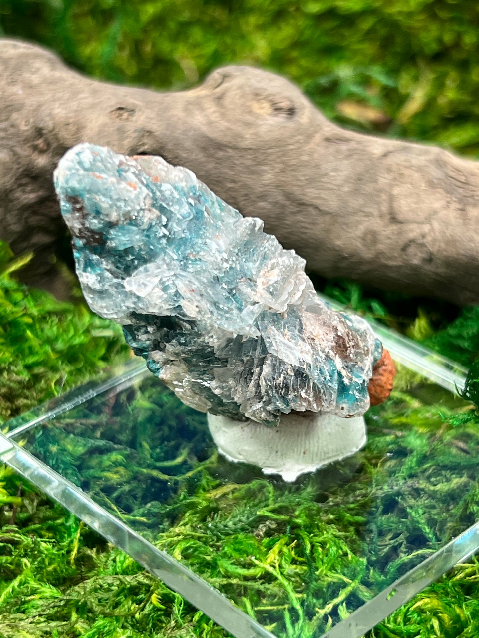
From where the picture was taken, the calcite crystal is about 0.074 m away.
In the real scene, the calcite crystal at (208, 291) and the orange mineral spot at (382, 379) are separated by 0.017 m, point to point.
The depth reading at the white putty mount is 0.084 m.
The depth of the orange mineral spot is 0.082 m.
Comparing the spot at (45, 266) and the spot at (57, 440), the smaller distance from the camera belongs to the spot at (57, 440).
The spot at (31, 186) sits 0.101 m from the camera.
